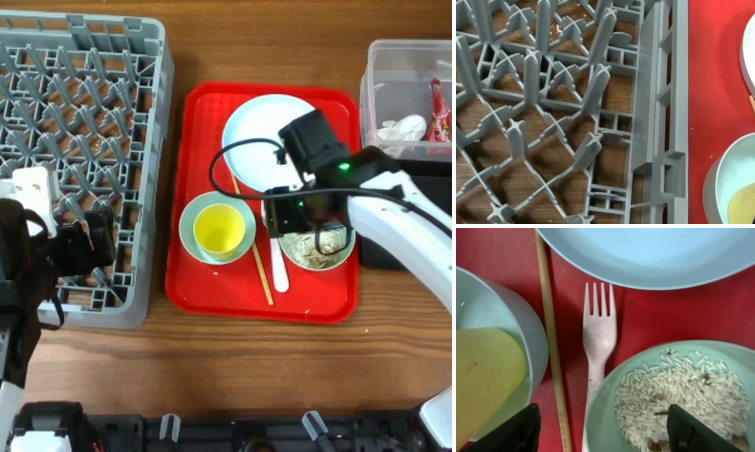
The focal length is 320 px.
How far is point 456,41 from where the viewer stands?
207 millimetres

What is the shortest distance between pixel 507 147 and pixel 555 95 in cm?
6.5

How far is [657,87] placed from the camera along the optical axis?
0.265 meters

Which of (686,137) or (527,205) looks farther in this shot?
(527,205)

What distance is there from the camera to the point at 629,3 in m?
0.347

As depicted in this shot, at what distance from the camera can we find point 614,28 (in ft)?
1.134

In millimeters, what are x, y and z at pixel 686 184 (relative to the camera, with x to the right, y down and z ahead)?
(52, 47, 204)

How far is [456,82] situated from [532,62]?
0.101 meters

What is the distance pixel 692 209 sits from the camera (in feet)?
0.978

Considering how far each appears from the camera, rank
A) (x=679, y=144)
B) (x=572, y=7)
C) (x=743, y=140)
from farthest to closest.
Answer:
(x=572, y=7) > (x=743, y=140) > (x=679, y=144)

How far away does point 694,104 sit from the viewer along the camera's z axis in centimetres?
33.9

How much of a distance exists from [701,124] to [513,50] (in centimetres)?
20.5

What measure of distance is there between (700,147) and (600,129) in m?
0.109

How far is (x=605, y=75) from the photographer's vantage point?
0.228m

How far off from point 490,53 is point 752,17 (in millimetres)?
326

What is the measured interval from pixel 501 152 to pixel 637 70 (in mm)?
154

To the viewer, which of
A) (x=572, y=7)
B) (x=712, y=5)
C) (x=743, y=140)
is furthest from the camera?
(x=712, y=5)

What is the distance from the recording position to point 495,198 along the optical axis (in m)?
0.252

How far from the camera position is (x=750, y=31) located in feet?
1.222

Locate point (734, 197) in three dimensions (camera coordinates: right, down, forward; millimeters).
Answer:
(121, 80, 295)

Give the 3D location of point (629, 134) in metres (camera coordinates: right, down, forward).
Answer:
(0.022, 0.021, 0.295)

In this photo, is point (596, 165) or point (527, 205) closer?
point (527, 205)

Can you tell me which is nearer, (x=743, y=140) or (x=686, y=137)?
(x=686, y=137)
